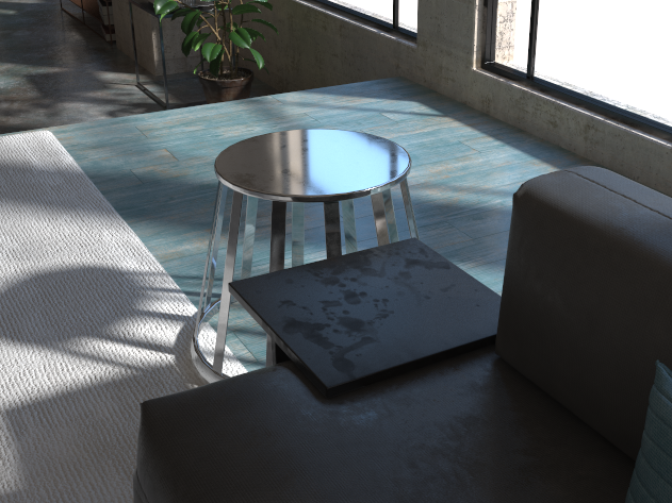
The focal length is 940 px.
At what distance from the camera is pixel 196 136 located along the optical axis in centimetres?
383

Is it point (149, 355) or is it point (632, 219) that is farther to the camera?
point (149, 355)

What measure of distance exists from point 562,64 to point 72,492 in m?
2.57

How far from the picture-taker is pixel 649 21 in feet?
10.5

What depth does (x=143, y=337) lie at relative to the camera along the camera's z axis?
240 centimetres

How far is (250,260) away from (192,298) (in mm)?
204

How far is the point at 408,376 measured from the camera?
1551mm

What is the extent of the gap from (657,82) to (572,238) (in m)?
2.11

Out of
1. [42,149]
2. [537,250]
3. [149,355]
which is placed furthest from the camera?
[42,149]

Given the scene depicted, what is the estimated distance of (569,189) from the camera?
4.70 ft

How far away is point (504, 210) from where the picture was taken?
10.2ft

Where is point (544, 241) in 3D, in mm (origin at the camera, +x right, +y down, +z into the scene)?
(315, -14, 1406)

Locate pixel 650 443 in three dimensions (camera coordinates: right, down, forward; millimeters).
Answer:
(362, 223, 1073)

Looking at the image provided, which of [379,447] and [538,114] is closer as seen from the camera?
[379,447]

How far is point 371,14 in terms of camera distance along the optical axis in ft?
16.2

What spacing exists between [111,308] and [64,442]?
1.87 ft

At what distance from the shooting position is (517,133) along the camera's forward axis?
151 inches

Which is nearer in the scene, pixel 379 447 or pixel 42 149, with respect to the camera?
pixel 379 447

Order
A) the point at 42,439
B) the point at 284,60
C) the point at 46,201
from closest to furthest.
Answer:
the point at 42,439 → the point at 46,201 → the point at 284,60

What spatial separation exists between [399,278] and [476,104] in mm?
2461

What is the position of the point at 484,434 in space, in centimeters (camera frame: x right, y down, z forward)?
(22, 27, 139)

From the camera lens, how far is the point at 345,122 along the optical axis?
13.0 ft

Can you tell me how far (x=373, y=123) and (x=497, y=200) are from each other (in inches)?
37.1
